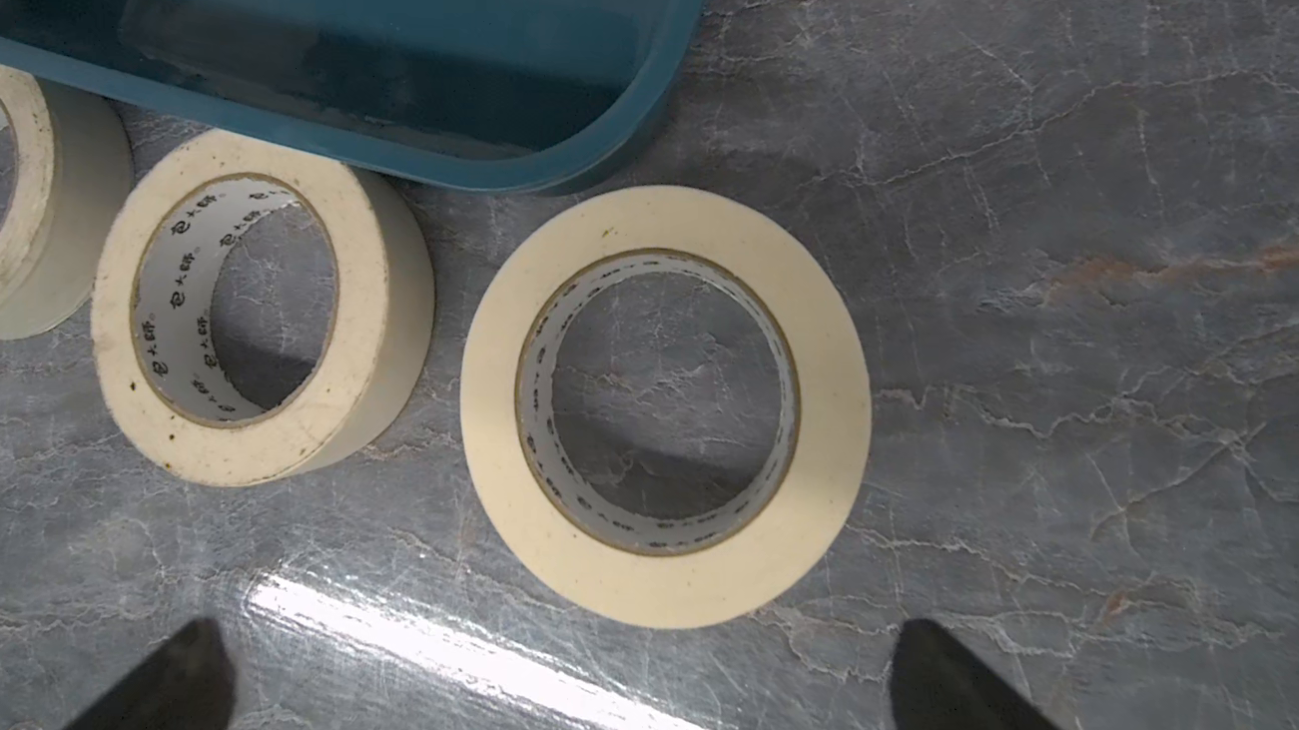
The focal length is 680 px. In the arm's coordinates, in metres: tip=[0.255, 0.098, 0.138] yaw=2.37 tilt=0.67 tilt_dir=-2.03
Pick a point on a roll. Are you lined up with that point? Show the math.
Roll: at (662, 573)
Where the gripper would land, going straight down: (639, 526)
Gap right in the picture ≈ 0.007 m
Gap up in the picture ≈ -0.010 m
Picture right, in the arm's axes = (cos(yaw), sin(yaw)) = (cos(2.37), sin(2.37)) = (-0.717, 0.697)
Picture up, in the arm's axes = (-sin(yaw), cos(yaw)) = (-0.697, -0.717)
Move = gap right × picture right + gap up × picture up = 0.007 × (-0.717, 0.697) + (-0.010) × (-0.697, -0.717) = (0.002, 0.012) m
Target = tip + move = (0.255, 0.098) + (0.002, 0.012) = (0.257, 0.110) m
Distance to move = √(0.002² + 0.012²) = 0.012 m
Lined up (within 0.02 m)? 0.012 < 0.02, so yes
